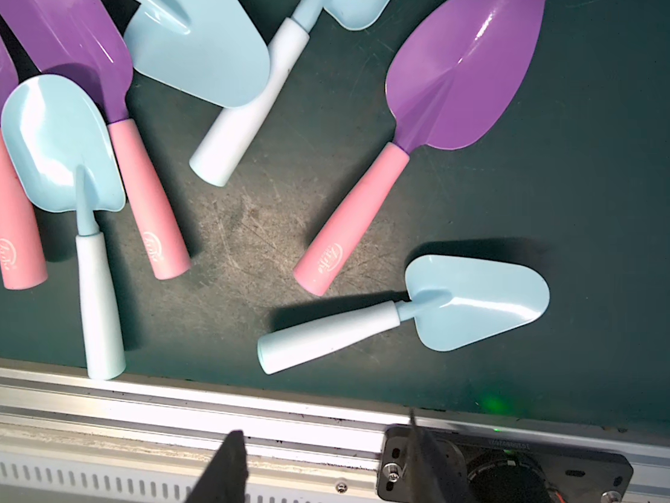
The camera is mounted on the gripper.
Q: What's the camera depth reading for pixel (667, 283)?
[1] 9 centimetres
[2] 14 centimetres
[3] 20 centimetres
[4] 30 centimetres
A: [4]
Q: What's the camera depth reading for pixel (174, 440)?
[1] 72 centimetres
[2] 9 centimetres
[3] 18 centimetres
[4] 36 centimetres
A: [4]
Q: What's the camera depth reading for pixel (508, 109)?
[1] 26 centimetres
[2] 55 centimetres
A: [1]
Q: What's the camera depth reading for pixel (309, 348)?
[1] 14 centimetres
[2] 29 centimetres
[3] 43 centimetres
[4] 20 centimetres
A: [2]
